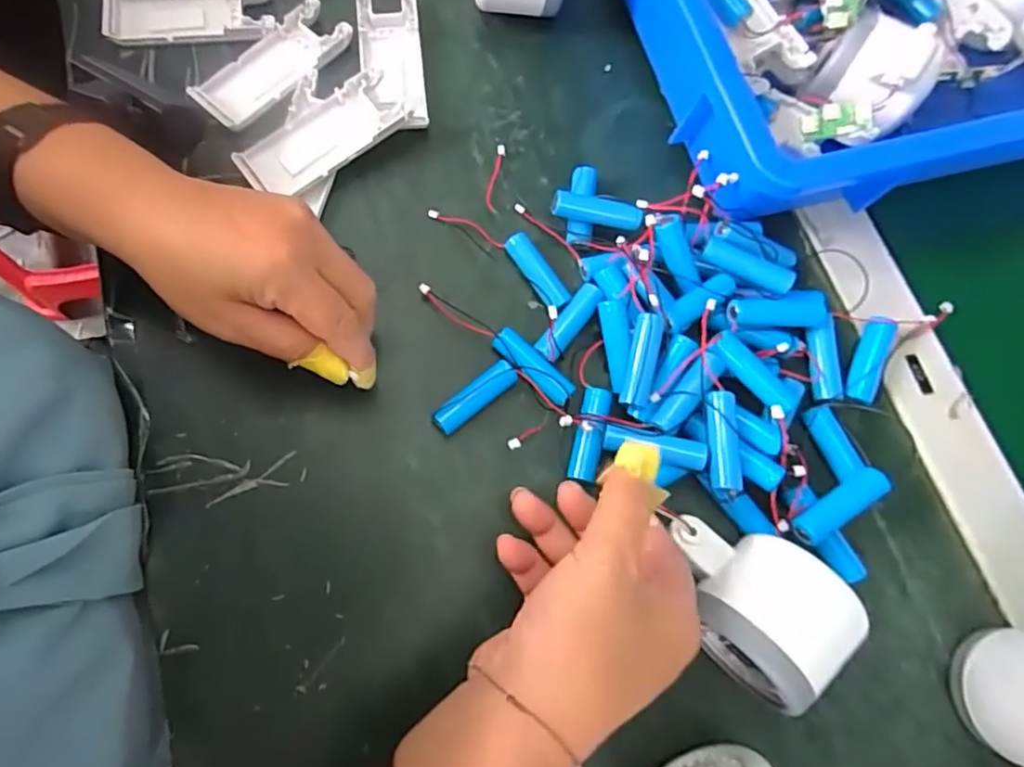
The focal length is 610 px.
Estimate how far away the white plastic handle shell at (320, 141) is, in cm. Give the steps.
Endpoints: (243, 175), (382, 78)
Real size ≈ 10.1 cm
Size in the image = √((382 - 243)² + (175 - 78)²) = 169 px
Distance = focal length × real size / size in the image = 610 × 10.1 / 169 = 36.5 cm
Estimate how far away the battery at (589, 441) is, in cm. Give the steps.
Endpoints: (599, 387), (580, 483)
Real size ≈ 5.1 cm
Size in the image = √((599 - 580)² + (483 - 387)²) = 98 px
Distance = focal length × real size / size in the image = 610 × 5.1 / 98 = 31.7 cm
